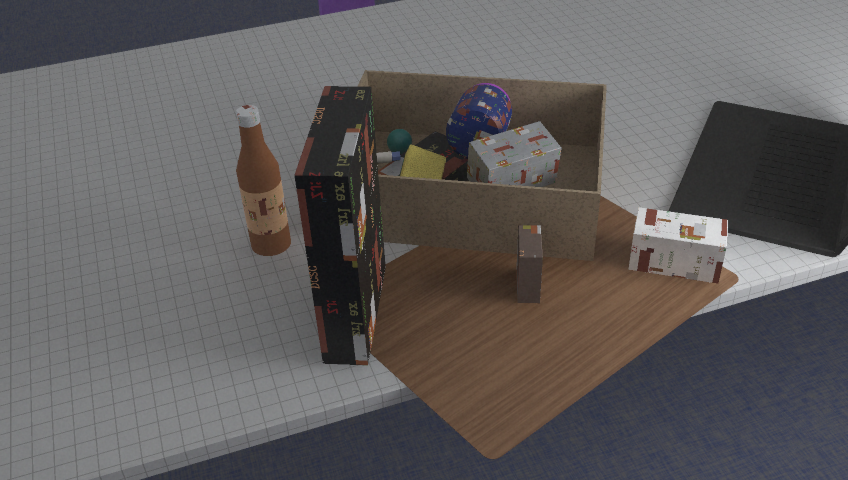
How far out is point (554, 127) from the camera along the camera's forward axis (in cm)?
152.5

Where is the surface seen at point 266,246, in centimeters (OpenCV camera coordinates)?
(-23.1, 1.0, 133.4)

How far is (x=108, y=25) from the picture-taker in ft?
11.550

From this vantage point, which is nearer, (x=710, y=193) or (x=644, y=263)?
(x=644, y=263)

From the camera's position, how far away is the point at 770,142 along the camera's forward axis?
1.510 meters

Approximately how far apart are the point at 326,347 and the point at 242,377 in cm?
11.5

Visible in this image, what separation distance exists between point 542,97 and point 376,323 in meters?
0.508

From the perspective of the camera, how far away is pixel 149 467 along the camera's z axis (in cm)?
107.0

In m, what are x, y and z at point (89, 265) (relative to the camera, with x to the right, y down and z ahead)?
(-0.494, 0.038, 1.343)

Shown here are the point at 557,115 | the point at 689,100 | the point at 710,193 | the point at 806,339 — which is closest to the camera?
the point at 710,193

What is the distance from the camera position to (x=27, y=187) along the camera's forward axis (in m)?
1.505

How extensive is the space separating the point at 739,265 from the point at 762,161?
25.8cm

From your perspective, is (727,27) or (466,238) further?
(727,27)

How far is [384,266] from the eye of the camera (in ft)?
4.268

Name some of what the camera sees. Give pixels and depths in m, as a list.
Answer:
- bottle [261,188]: 1.269 m

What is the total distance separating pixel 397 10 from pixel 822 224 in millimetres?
1026

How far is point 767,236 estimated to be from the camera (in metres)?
1.324

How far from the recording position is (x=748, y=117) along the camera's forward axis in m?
1.573
